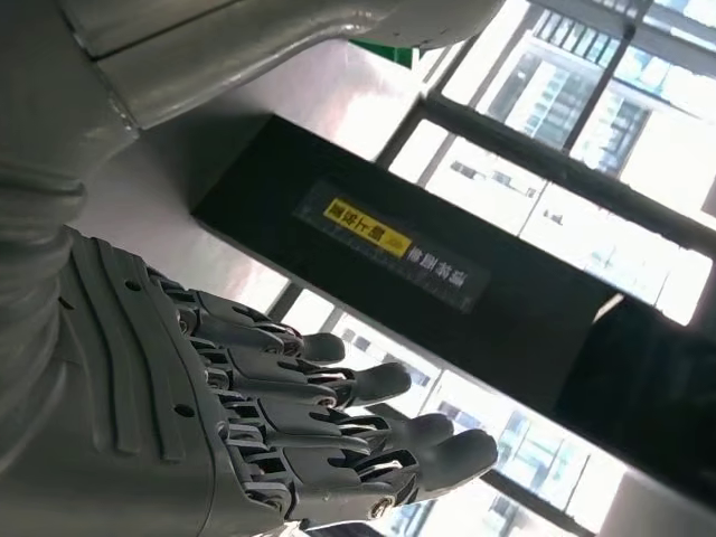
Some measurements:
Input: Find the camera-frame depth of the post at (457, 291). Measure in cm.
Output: I'd estimate 46.6 cm.
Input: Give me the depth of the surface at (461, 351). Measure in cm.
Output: It's roughly 44.2 cm from the lens.
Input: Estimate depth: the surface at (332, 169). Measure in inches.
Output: I'd estimate 20.8 in.
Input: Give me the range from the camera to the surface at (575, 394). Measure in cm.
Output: Its depth is about 41.5 cm.
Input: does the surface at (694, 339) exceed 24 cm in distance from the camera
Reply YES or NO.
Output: YES
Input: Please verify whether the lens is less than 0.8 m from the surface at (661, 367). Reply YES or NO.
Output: YES
